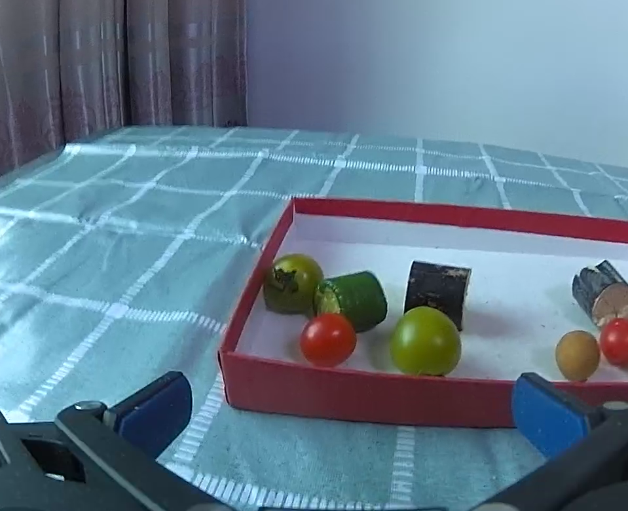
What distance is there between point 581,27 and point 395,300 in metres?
1.012

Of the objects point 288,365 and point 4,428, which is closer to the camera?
point 4,428

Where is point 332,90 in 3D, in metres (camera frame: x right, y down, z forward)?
(0.045, -0.447, 1.276)

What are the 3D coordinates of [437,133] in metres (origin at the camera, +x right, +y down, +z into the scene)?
(0.313, -0.312, 1.195)

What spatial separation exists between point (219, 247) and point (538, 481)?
0.321 m

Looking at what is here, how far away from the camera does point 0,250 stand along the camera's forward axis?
13.99 inches

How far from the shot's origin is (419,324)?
0.737ft

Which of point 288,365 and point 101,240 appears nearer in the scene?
point 288,365

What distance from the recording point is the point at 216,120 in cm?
139.2

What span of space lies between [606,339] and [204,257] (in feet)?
0.895

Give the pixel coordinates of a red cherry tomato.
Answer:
[328, 338]

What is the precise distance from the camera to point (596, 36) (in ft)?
2.995

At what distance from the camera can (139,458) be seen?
0.249 feet

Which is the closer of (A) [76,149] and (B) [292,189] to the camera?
(B) [292,189]

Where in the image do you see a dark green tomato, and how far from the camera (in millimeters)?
[292,281], 271 millimeters

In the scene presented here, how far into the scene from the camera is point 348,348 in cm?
23.8

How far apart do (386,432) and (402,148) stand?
1.571 feet

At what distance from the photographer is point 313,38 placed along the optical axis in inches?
48.68

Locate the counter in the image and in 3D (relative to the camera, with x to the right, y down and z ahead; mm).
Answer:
(40, 289), at (-194, 23, 306)

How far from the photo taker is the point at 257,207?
43.2cm
